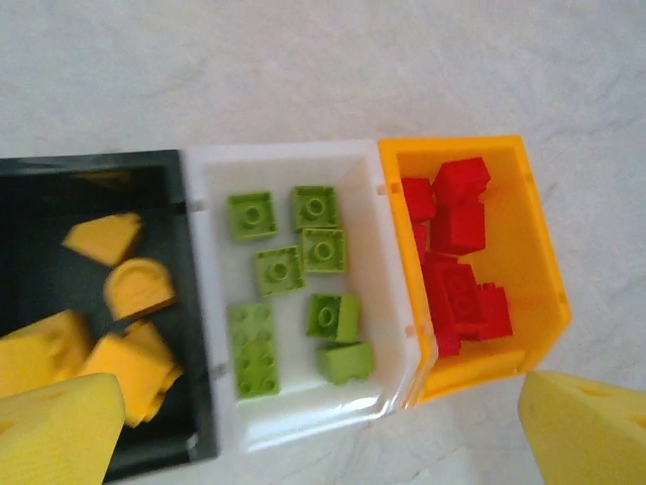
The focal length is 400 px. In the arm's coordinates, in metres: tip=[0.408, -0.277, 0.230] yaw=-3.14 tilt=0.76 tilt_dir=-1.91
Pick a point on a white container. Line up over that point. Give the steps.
White container: at (310, 406)
Spot straight below the gripper: (234, 362)
Error right in the picture ≈ 0.045 m
Error up in the picture ≈ -0.026 m
Picture right, in the arm's axes = (cos(yaw), sin(yaw)) = (cos(-3.14), sin(-3.14)) = (-1.000, -0.002)
Picture up, in the arm's axes = (-sin(yaw), cos(yaw)) = (0.002, -1.000)
Move = error right * picture right + error up * picture up = 0.045 * (-1.000, -0.002) + (-0.026) * (0.002, -1.000) = (-0.045, 0.026) m
Target = tip + move = (0.408, -0.277) + (-0.045, 0.026) = (0.363, -0.251) m
Distance to move = sqrt((-0.045)^2 + 0.026^2) = 0.052 m
Lined up already (within 0.02 m)? 0.052 >= 0.02, so no
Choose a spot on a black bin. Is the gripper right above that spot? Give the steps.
Black bin: at (50, 194)
Spot straight below the gripper: (234, 362)
Error right in the picture ≈ -0.113 m
Error up in the picture ≈ 0.096 m
Picture right, in the arm's axes = (cos(yaw), sin(yaw)) = (cos(-3.14), sin(-3.14)) = (-1.000, -0.002)
Picture up, in the arm's axes = (-sin(yaw), cos(yaw)) = (0.002, -1.000)
Move = error right * picture right + error up * picture up = -0.113 * (-1.000, -0.002) + 0.096 * (0.002, -1.000) = (0.113, -0.096) m
Target = tip + move = (0.408, -0.277) + (0.113, -0.096) = (0.521, -0.373) m
Distance to move = sqrt(0.113^2 + (-0.096)^2) = 0.148 m
Lined up (within 0.02 m)? 0.148 >= 0.02, so no
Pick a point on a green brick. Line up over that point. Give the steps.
Green brick: at (249, 320)
Spot straight below the gripper: (234, 362)
Error right in the picture ≈ 0.009 m
Error up in the picture ≈ 0.028 m
Picture right, in the arm's axes = (cos(yaw), sin(yaw)) = (cos(-3.14), sin(-3.14)) = (-1.000, -0.002)
Picture up, in the arm's axes = (-sin(yaw), cos(yaw)) = (0.002, -1.000)
Move = error right * picture right + error up * picture up = 0.009 * (-1.000, -0.002) + 0.028 * (0.002, -1.000) = (-0.009, -0.028) m
Target = tip + move = (0.408, -0.277) + (-0.009, -0.028) = (0.399, -0.305) m
Distance to move = sqrt((-0.009)^2 + (-0.028)^2) = 0.029 m
Lined up already (within 0.02 m)? 0.029 >= 0.02, so no
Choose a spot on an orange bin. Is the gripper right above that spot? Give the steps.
Orange bin: at (517, 262)
Spot straight below the gripper: (234, 362)
Error right in the picture ≈ 0.204 m
Error up in the picture ≈ 0.072 m
Picture right, in the arm's axes = (cos(yaw), sin(yaw)) = (cos(-3.14), sin(-3.14)) = (-1.000, -0.002)
Picture up, in the arm's axes = (-sin(yaw), cos(yaw)) = (0.002, -1.000)
Move = error right * picture right + error up * picture up = 0.204 * (-1.000, -0.002) + 0.072 * (0.002, -1.000) = (-0.204, -0.072) m
Target = tip + move = (0.408, -0.277) + (-0.204, -0.072) = (0.204, -0.349) m
Distance to move = sqrt((-0.204)^2 + (-0.072)^2) = 0.216 m
Lined up (within 0.02 m)? 0.216 >= 0.02, so no
